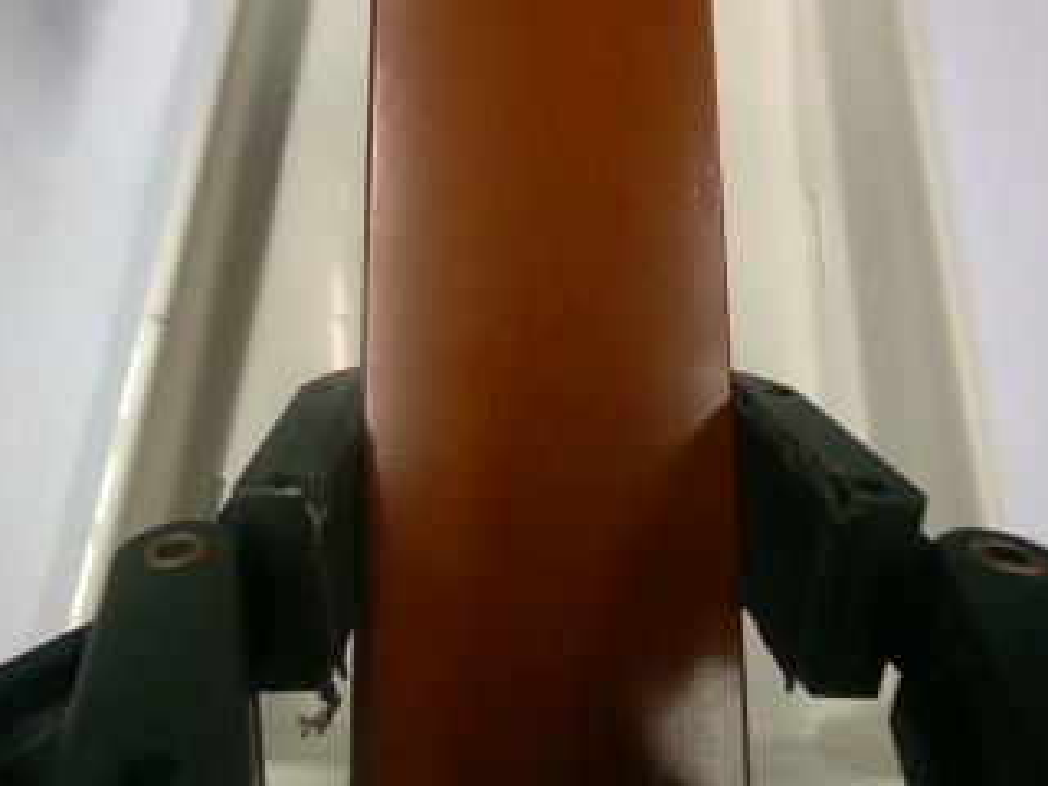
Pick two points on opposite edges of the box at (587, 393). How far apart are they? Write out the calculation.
Actual size ≈ 4.2 cm
Endpoints: (365, 393), (728, 393)
Apparent size = 728 − 365 = 363 px
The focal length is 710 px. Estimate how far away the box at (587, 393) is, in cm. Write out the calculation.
Depth = focal length × actual size / apparent size = 710 × 4.2 / 363 = 8.2 cm
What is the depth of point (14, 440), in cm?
16.9
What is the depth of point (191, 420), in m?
0.174
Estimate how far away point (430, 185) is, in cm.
8.3
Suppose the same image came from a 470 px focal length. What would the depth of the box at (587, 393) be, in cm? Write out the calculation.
Depth = focal length × actual size / apparent size = 470 × 4.2 / 363 = 5.4 cm
